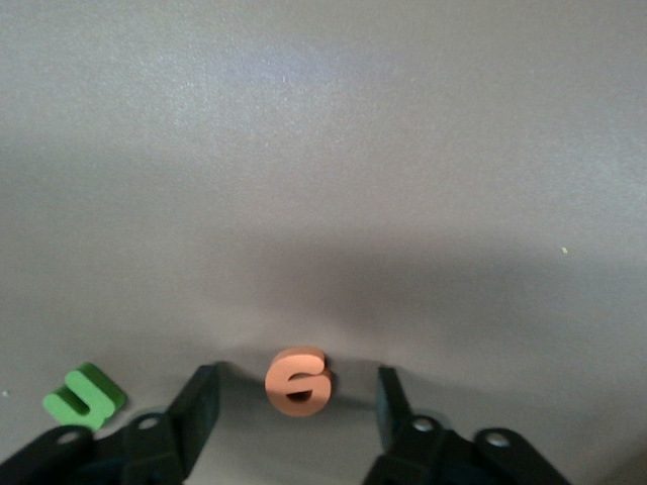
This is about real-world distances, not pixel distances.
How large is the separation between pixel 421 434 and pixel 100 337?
129 millimetres

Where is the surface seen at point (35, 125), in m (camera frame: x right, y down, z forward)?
(-0.109, -0.045, 0.146)

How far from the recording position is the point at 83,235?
15.1 centimetres

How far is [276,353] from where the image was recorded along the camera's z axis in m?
0.156

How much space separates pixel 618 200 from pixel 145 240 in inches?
6.99

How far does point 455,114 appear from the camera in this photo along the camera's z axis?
0.458 ft

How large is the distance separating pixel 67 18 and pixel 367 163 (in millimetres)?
120

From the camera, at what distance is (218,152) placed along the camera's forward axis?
145 millimetres

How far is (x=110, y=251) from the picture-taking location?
0.498 ft

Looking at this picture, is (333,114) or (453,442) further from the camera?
(333,114)

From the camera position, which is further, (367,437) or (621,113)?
(367,437)

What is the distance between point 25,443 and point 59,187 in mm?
111

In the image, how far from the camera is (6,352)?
0.160 meters

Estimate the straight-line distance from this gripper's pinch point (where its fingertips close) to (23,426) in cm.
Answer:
11.9

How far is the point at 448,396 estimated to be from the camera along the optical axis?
0.155 meters

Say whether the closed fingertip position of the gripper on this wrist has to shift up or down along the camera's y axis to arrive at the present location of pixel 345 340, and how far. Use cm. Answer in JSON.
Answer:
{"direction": "up", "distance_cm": 2.2}

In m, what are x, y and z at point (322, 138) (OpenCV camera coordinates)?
(-0.001, -0.038, 0.143)

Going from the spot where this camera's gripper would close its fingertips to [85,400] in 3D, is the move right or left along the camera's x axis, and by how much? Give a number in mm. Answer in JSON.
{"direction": "left", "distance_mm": 84}

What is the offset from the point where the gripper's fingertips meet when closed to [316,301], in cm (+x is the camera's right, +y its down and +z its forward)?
(0.7, -3.7, -1.2)

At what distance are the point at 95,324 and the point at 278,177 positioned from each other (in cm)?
9.5

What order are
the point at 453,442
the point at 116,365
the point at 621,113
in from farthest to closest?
the point at 116,365 > the point at 621,113 > the point at 453,442

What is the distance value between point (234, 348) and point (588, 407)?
0.143 m

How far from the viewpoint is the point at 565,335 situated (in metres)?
0.150

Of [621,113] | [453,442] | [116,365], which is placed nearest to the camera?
[453,442]

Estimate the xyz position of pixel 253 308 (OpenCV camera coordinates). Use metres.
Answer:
(-0.028, 0.025, 0.153)

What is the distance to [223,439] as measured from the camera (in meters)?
0.162

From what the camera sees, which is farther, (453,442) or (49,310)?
(49,310)
